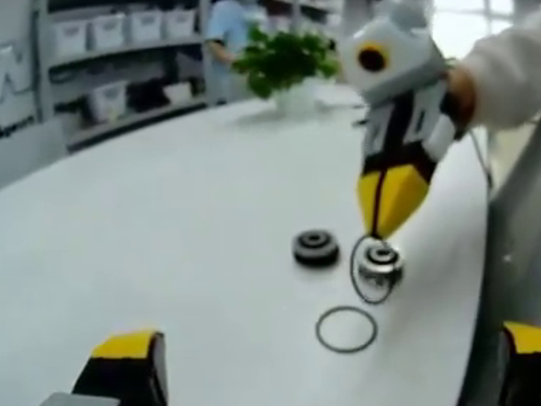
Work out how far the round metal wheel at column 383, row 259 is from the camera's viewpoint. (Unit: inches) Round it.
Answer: Estimated at 9 inches.
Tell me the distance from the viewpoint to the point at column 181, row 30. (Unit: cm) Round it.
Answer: It's 216 centimetres away.
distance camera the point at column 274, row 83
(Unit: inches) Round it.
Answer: That's 36 inches.
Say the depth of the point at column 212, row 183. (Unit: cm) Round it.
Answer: The depth is 49 centimetres.
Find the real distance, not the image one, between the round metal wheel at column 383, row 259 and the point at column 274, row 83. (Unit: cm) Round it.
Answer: Close to 79 centimetres.
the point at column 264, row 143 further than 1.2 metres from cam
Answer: no
